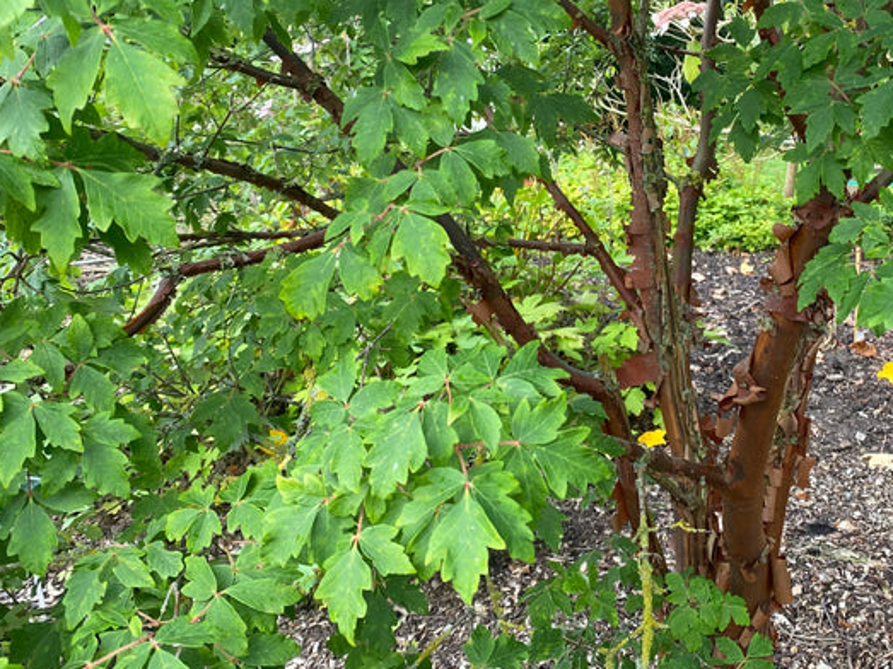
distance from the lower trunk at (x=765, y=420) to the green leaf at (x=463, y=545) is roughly 802 millimeters
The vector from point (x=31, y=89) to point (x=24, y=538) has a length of 465 millimeters.
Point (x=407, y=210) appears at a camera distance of 1079 millimeters.
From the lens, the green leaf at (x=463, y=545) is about 995 millimeters away.
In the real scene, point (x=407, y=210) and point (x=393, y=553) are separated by 321 millimeters, point to point.
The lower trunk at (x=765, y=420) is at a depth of 1703 millimeters.
